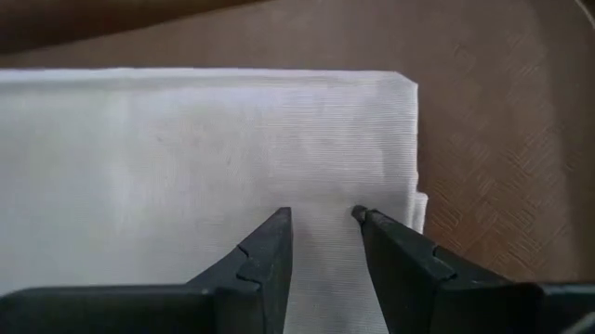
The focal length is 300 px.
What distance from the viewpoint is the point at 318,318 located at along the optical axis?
0.115 m

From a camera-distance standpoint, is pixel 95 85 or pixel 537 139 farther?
pixel 95 85

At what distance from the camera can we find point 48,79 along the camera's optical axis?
0.137m

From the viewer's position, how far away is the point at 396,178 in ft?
0.369

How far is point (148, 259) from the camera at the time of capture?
12.6cm

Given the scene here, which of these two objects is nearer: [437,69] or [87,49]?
[437,69]

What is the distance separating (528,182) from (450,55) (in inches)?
2.14

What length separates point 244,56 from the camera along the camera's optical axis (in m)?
0.131

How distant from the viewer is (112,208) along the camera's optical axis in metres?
0.130

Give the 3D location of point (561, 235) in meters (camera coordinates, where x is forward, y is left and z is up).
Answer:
(0.103, -0.089, -0.023)

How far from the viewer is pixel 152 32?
5.58 inches

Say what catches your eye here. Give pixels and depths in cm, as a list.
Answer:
- pale grey napkin [187,149]: 12.8 cm

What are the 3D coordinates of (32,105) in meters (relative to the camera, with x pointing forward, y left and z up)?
(0.138, 0.125, 0.029)

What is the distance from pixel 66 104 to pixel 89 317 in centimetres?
13.7

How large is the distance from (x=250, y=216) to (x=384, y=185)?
54mm

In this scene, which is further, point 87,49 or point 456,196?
point 87,49

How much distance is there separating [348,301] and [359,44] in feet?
0.333

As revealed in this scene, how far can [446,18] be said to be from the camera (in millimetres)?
117
